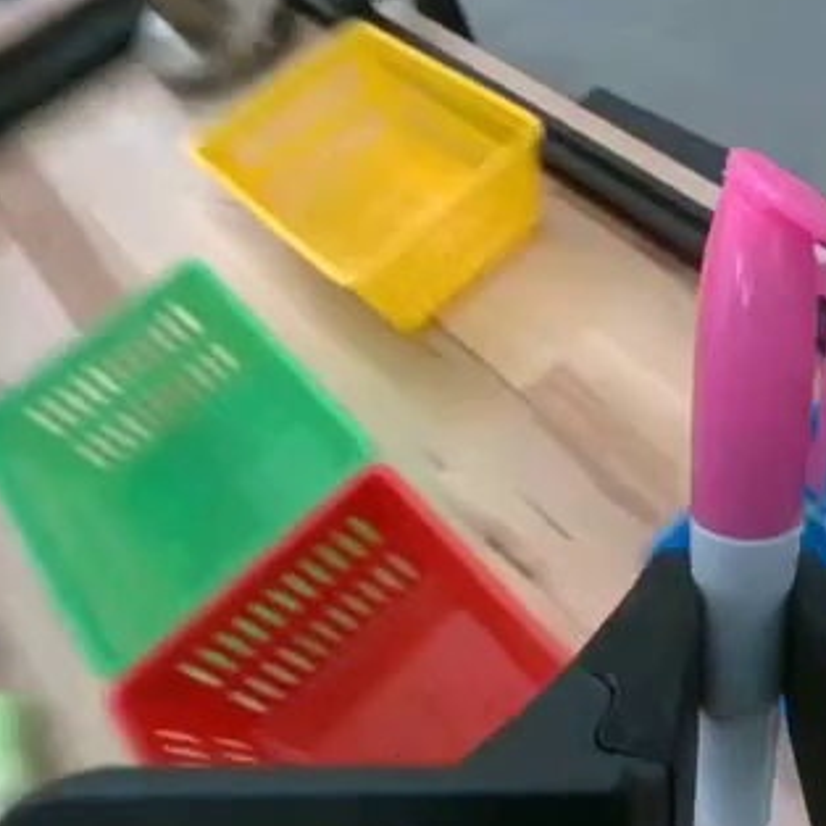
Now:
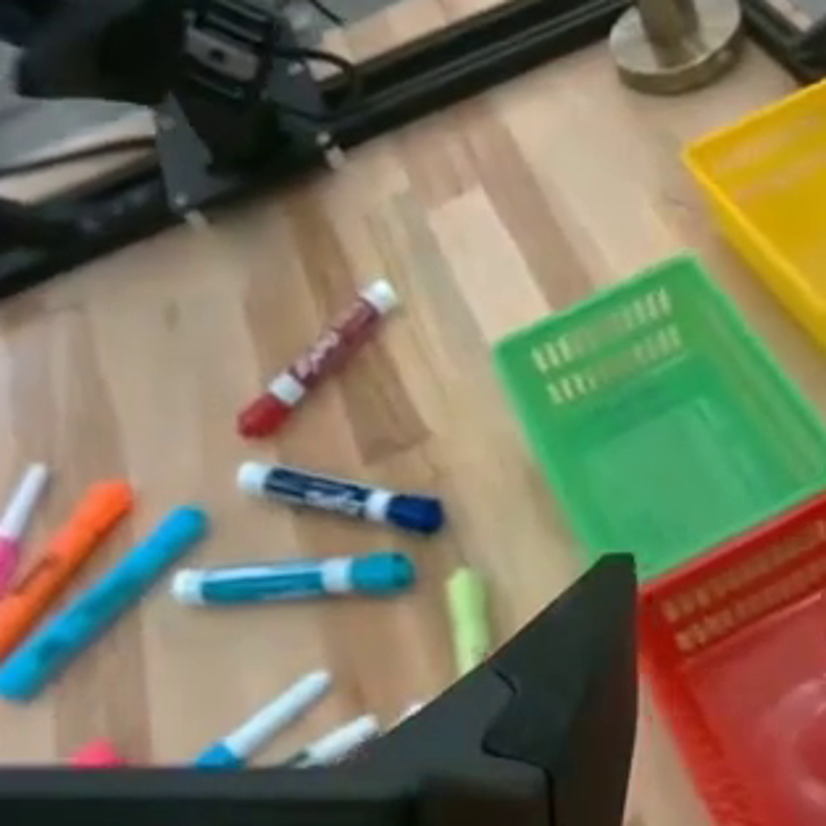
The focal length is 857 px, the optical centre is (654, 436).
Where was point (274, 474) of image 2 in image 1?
out of view
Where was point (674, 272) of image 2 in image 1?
[181, 286]
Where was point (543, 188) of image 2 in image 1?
[83, 226]
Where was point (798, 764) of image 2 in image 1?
hidden
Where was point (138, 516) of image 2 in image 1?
out of view
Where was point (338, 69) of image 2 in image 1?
out of view
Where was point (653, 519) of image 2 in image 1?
[221, 568]
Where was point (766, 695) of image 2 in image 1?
[359, 735]
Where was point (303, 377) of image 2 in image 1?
out of view
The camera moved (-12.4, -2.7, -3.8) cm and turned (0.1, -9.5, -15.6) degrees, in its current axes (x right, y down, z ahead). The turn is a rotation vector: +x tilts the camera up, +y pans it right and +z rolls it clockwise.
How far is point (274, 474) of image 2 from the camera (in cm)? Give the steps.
Match in image 1: out of view, so can't triangulate
Depth ~ 44.4 cm
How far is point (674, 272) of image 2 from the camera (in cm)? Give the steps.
Match in image 1: (181, 286)
Lens distortion: small
Corrected for the turn = (181, 286) rotated by (-0.1, 9.5, 15.6) degrees = (403, 203)
Parallax in x = 403 - 674 = -271 px
Pixels from centre = 403 - 654 = -251 px
Depth = (focal length * move right - pixels from centre * move ahead) / parallax = (857 * (-12.4) - (-251) * (-3.8)) / (-271) = (-10626.8 - 953.8) / (-271) = -11580.6 / (-271) = 42.7 cm
